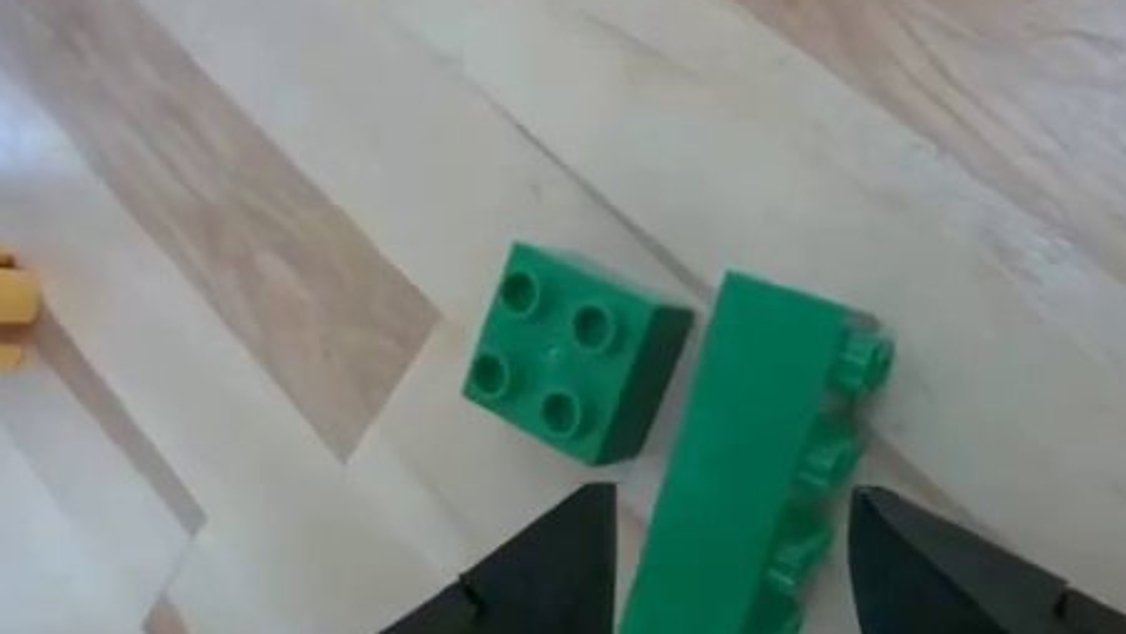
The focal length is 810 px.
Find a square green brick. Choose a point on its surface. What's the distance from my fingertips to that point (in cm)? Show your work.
Where the fingertips would meet: at (739, 515), depth ≈ 10.9 cm
Square green brick: at (572, 355), depth ≈ 14.5 cm
Forward = object depth − fingertip depth = 14.5 − 10.9 = 3.6 cm
Right of the fingertips ≈ -2.6 cm
Down from the fingertips ≈ -2.2 cm
Straight-line distance = √(forward² + right² + down²) = √(3.6² + (-2.6)² + (-2.2)²) = 5.0 cm
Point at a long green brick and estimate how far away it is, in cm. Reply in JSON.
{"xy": [750, 525], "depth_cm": 12.1}
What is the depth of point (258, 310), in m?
0.20
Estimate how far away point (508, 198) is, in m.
0.17
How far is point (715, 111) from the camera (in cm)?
15.3
